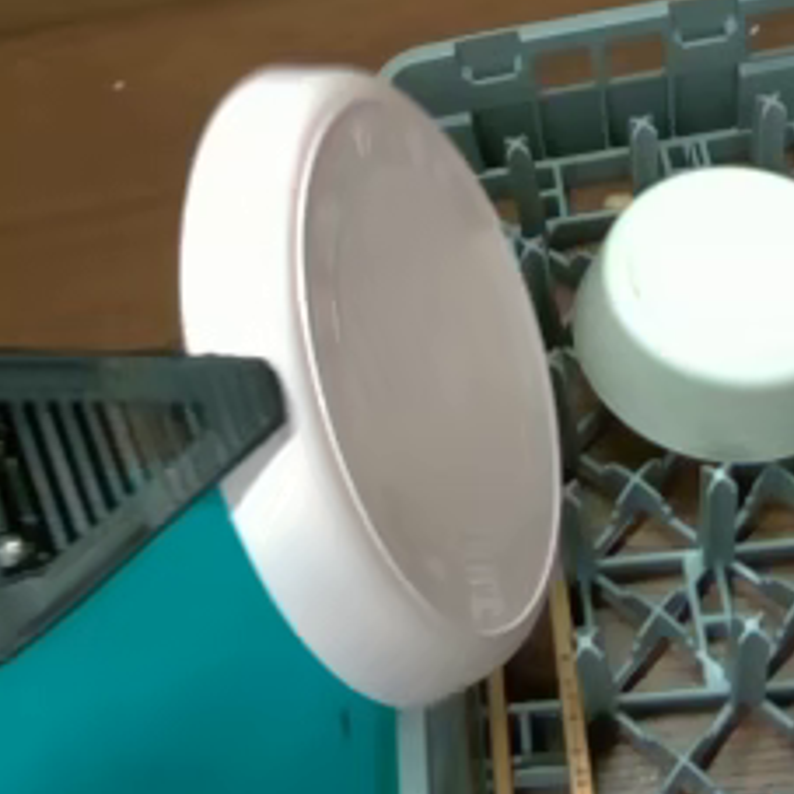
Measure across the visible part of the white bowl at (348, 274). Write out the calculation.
Real span ≈ 15.7 cm
Edges: (293, 71), (455, 690)
Span in the image = √((455 − 293)² + (690 − 71)²) = 640 px
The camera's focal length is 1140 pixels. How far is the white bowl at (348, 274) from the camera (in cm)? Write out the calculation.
Depth = focal length × real span / span in the image = 1140 × 15.7 / 640 = 28.0 cm
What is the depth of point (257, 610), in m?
0.49
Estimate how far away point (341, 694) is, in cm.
46.3
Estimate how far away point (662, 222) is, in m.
0.43
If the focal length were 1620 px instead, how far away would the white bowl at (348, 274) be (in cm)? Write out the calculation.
Depth = focal length × real span / span in the image = 1620 × 15.7 / 640 = 39.7 cm
